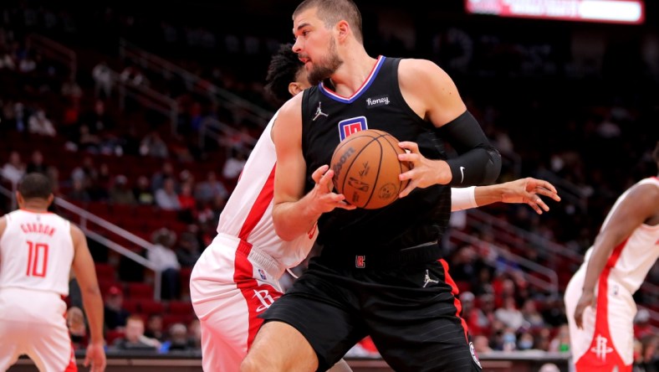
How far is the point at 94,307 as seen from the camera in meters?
5.66

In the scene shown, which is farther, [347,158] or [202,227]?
[202,227]

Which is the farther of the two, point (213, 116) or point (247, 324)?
point (213, 116)

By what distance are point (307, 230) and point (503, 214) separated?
15993 mm

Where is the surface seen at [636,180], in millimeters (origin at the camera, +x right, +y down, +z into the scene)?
(8061, -143, 22016)

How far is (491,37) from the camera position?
26.4 metres

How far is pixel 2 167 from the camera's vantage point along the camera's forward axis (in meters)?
13.5

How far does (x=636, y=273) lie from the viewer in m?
5.37

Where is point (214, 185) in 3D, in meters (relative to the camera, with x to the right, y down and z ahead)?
(-2.07, -0.01, 15.12)

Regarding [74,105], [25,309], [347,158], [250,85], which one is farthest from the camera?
[250,85]

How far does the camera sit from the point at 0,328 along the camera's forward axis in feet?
18.1

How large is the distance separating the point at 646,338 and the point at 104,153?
957cm

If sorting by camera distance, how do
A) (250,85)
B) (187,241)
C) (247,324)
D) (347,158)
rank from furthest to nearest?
(250,85), (187,241), (247,324), (347,158)

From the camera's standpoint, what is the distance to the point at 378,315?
355 cm

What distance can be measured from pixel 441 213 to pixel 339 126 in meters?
0.59

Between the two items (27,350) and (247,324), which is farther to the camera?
(27,350)

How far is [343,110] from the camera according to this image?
12.0ft

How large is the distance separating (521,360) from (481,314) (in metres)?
5.19

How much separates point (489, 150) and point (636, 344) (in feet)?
27.8

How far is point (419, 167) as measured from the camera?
325 cm

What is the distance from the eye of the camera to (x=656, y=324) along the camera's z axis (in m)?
17.1

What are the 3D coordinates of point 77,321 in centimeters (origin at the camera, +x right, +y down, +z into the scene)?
(-211, 113, 703)

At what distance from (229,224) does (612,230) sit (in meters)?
2.48
